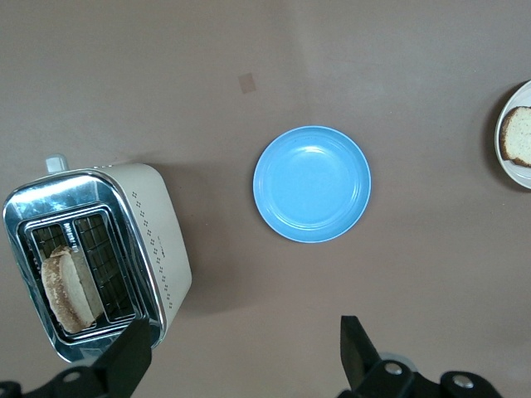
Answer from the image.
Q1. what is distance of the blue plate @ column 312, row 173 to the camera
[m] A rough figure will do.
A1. around 0.55 metres

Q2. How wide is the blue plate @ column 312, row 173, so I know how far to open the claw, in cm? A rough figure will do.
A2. around 20 centimetres

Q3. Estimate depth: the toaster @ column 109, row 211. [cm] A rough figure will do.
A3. around 38 centimetres

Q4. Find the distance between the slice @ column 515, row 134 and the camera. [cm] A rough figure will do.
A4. around 55 centimetres

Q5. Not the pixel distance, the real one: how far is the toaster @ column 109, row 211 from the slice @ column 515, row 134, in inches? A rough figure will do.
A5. around 26 inches

